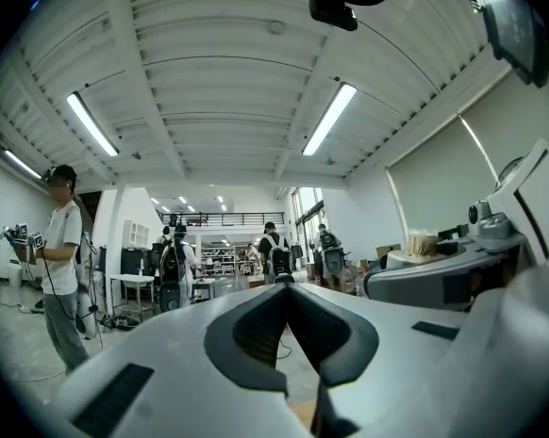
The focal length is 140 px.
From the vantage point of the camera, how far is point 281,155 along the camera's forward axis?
2316 mm

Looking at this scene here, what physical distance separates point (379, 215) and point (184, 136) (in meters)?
3.691

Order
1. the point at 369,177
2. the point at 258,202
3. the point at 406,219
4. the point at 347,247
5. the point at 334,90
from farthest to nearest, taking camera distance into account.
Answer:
the point at 258,202 → the point at 347,247 → the point at 369,177 → the point at 406,219 → the point at 334,90

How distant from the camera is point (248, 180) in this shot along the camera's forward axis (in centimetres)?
275.9

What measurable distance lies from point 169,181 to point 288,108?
2.437 metres

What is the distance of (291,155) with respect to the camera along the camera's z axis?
8.008ft

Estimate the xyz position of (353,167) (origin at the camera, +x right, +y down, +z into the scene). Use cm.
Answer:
(177.2, -117.5, 284.0)

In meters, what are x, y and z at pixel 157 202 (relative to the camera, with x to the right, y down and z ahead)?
(-5.222, -0.673, 5.384)

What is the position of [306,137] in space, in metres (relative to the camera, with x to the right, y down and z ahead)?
(0.486, -1.279, 2.020)

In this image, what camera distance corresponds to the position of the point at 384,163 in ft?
7.217

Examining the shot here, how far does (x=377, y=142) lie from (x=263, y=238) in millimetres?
2639

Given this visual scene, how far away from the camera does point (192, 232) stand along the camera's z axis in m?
4.954

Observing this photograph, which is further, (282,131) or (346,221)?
(346,221)

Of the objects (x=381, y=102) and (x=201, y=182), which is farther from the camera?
(x=201, y=182)

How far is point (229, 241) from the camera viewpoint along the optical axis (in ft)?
17.036

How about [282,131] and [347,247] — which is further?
[347,247]

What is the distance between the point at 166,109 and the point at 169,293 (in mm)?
2249

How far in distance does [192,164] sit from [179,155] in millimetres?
312

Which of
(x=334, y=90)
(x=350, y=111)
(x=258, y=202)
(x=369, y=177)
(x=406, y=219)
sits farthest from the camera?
(x=258, y=202)

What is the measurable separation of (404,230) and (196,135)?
12.167 ft

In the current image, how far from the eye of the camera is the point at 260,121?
66.75 inches

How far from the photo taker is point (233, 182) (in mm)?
2711

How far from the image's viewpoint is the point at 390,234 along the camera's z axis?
2.197m
